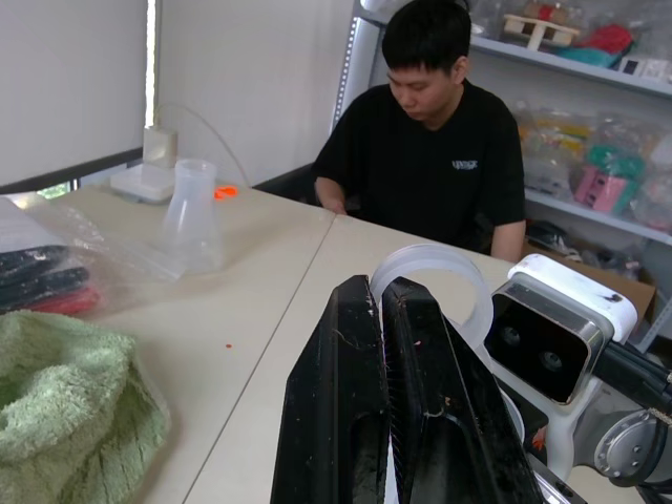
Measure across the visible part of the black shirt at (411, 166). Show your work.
Real size ≈ 53.7 cm
Edges: (313, 171), (521, 161)
Size in the image = √((521 - 313)² + (171 - 161)²) = 208 px
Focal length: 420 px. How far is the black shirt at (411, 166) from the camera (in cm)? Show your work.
Depth = focal length · real size / size in the image = 420 · 53.7 / 208 = 108.4 cm
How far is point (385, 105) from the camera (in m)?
1.043
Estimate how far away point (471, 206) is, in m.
1.108
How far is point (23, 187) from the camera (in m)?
0.745
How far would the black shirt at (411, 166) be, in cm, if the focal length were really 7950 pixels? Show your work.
Depth = focal length · real size / size in the image = 7950 · 53.7 / 208 = 2052.5 cm
